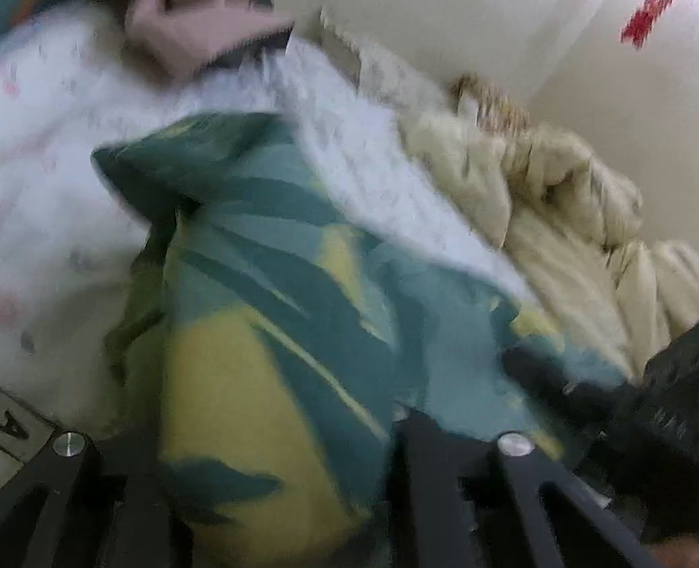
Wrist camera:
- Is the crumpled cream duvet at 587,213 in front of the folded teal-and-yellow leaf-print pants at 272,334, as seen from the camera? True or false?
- False
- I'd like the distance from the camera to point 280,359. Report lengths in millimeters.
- It's roughly 80 mm from the lens.
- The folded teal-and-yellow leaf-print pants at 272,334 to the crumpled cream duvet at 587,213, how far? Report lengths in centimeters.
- Close to 88.2 cm.
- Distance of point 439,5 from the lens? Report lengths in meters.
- The camera is 1.109 m from point 439,5.
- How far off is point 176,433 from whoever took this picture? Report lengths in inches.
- Roughly 2.7 in.
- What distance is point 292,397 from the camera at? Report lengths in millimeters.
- Depth: 78 mm.
